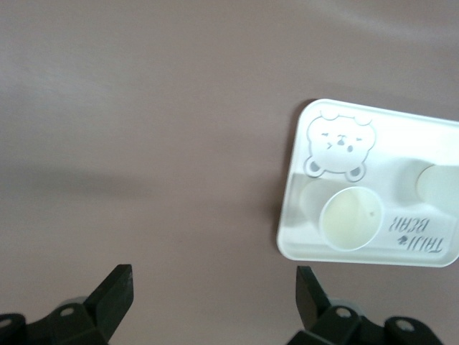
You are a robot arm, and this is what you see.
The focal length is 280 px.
Operator: Fingertips: closer than 400mm to the cup at 357,224?
Robot: yes
Operator: Fingertips: closer than 600mm to the tray at 389,146?
Robot: yes
